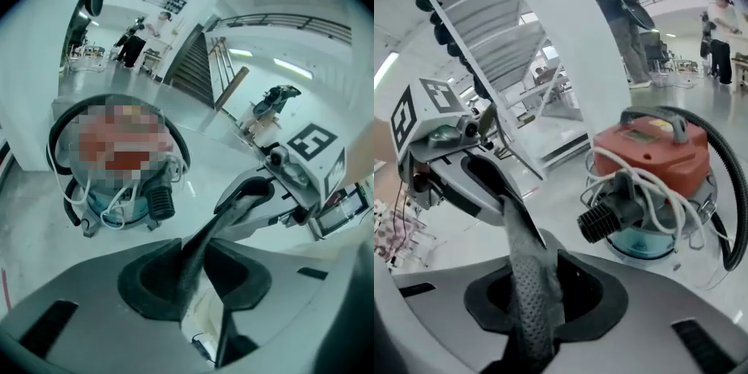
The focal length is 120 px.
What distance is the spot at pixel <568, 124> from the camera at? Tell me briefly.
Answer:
47.3 inches or so.
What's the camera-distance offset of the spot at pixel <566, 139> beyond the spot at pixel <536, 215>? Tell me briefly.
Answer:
About 7.1 inches further away.
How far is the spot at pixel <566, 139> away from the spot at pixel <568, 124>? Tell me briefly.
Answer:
Just about 14.3 inches.
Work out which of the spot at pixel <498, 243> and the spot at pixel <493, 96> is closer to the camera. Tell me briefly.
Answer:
The spot at pixel <493, 96> sits closer.
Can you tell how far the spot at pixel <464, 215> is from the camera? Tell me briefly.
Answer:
Around 42.0 inches.
